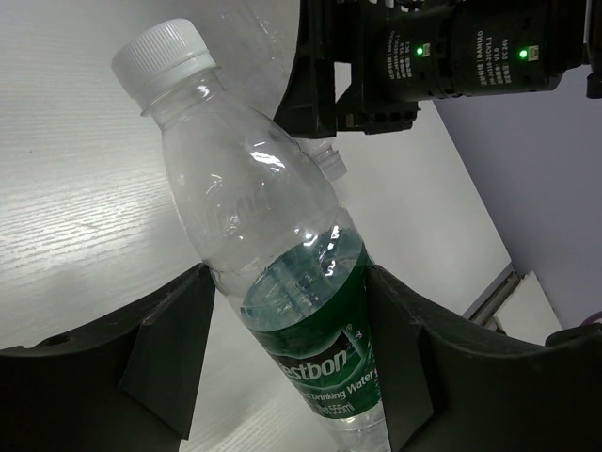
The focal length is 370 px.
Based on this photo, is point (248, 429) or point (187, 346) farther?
point (248, 429)

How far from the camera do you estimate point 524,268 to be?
64.0 centimetres

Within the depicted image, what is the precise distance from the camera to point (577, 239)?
0.577m

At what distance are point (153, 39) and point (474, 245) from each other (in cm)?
53.1

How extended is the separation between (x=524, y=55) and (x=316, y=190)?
140mm

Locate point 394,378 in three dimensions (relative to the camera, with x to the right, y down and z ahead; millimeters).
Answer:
(25, 41, 102)

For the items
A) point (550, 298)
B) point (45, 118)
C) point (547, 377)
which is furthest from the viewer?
point (550, 298)

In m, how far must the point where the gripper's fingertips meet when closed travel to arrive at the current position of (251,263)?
0.026

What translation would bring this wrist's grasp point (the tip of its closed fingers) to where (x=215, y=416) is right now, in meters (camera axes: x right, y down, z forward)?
(-0.052, 0.106, 0.091)

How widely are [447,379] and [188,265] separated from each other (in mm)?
228

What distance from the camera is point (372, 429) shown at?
6.47 inches

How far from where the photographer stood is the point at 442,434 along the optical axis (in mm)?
71

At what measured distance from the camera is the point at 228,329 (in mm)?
266

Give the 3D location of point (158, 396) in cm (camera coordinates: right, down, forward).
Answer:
(-3.7, 4.2, 9.3)

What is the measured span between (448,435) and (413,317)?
0.026 meters

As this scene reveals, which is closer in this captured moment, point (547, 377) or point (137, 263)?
point (547, 377)

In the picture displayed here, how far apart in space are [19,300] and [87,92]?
0.494 ft

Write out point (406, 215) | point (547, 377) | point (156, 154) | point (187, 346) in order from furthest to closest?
1. point (406, 215)
2. point (156, 154)
3. point (187, 346)
4. point (547, 377)

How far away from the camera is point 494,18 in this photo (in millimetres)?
190

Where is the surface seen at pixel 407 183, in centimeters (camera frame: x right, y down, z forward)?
(13.7, -6.3, 48.5)

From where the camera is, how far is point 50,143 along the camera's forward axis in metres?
0.235

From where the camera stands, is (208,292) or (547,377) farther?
(208,292)

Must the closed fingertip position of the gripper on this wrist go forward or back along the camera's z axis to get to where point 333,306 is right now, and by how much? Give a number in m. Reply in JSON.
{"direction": "back", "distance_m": 0.019}

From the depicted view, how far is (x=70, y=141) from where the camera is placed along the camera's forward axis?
243 mm

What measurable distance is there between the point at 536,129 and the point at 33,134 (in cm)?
64.7

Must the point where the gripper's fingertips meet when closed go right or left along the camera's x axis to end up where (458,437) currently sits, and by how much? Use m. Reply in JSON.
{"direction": "right", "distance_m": 0.034}

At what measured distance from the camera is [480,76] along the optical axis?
0.678 feet
